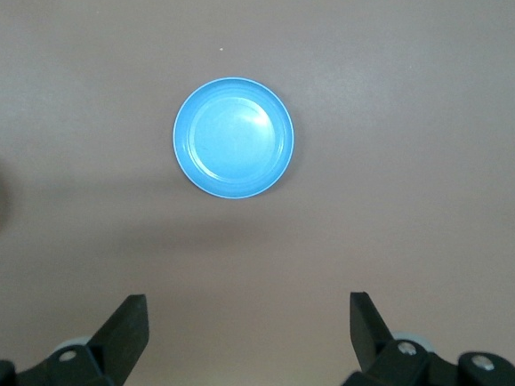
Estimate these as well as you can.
In this picture, the plate located at (232,132) is left of the gripper or right? Answer: Left
In the tool frame, what's the up-or-down component of the offset to the plate located at (232,132) from the tool axis? Round it. Don't use digits. Answer: Three inches up
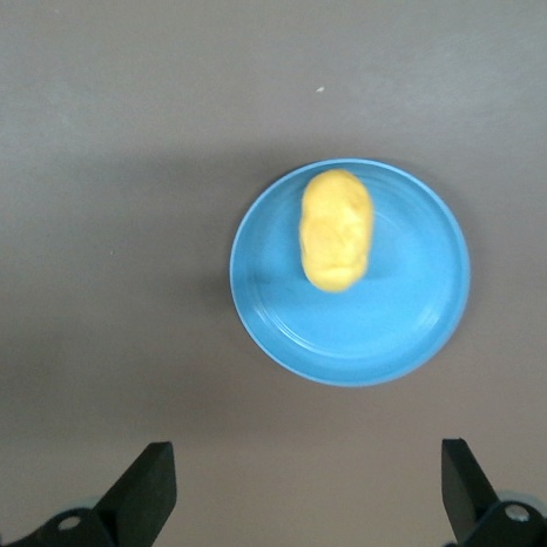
In this picture, the plate located at (363,335) is left of the gripper or right? Answer: Right
In the tool frame, what's the up-or-down component of the offset to the yellow potato located at (337,222) from the tool axis? Round it. Don't use digits. Answer: Three inches up
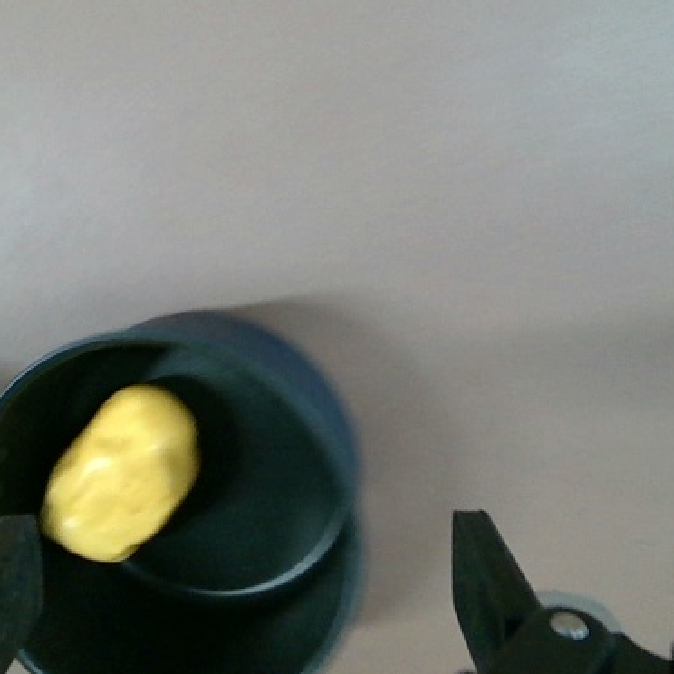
In this picture, the yellow potato located at (129,470) is left of the gripper or right? Answer: Left
